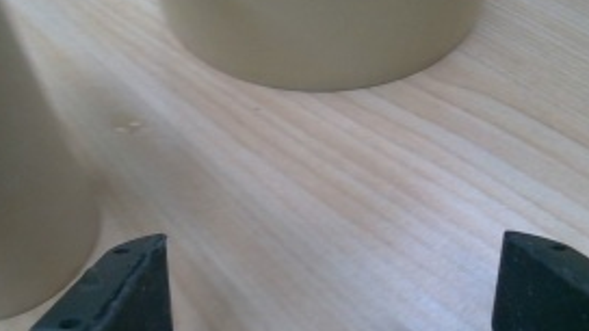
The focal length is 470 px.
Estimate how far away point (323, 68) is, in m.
0.156
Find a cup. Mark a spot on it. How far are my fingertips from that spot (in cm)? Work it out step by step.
Where the fingertips would meet: at (328, 254), depth ≈ 11.2 cm
Cup: at (297, 27), depth ≈ 14.4 cm
Ahead = object depth − fingertip depth = 14.4 − 11.2 = 3.2 cm
Right of the fingertips ≈ -0.7 cm
Down from the fingertips ≈ -6.8 cm
Total distance = √(ahead² + right² + down²) = √(3.2² + (-0.7)² + (-6.8)²) = 7.5 cm
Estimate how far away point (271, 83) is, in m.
0.165
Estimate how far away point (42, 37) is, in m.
0.183
